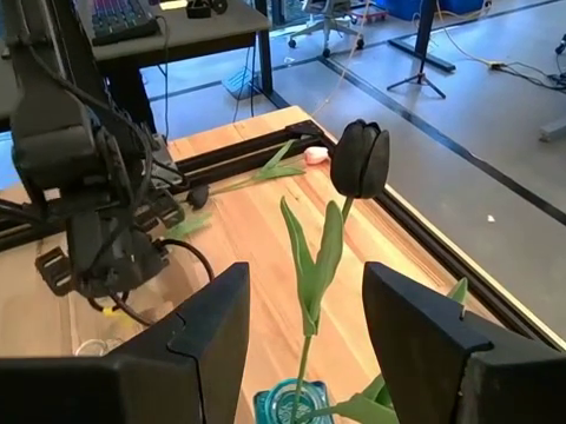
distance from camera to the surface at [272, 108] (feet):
8.6
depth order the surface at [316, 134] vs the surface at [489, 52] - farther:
surface at [489, 52]
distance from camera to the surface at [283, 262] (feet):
1.9
